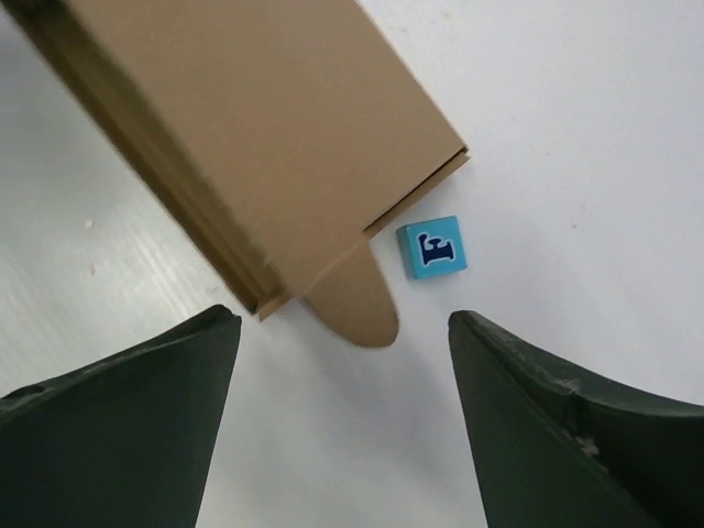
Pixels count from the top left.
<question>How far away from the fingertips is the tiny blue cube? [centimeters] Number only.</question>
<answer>9.0</answer>
